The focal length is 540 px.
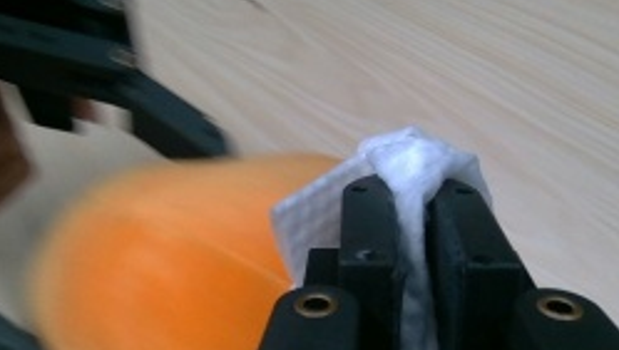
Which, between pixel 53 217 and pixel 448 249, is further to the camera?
pixel 53 217

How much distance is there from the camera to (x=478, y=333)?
72 millimetres

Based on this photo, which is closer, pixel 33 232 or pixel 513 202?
pixel 513 202

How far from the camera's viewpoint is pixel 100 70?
163 millimetres

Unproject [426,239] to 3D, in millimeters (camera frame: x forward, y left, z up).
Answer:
(92, -20, -11)

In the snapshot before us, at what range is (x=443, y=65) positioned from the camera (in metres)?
0.318

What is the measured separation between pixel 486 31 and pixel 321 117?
0.122 m

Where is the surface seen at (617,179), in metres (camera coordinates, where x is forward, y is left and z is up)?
(0.237, -0.141, -0.002)

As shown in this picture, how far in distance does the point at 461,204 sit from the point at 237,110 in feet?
0.835

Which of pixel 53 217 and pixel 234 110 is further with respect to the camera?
pixel 234 110

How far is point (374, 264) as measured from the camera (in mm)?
71

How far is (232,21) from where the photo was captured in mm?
405

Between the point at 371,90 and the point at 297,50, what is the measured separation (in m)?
0.071

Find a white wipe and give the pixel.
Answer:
[398, 170]

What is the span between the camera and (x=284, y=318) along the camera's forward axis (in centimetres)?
6.5

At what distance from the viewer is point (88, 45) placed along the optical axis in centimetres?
16.7

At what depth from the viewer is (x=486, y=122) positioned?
279 millimetres
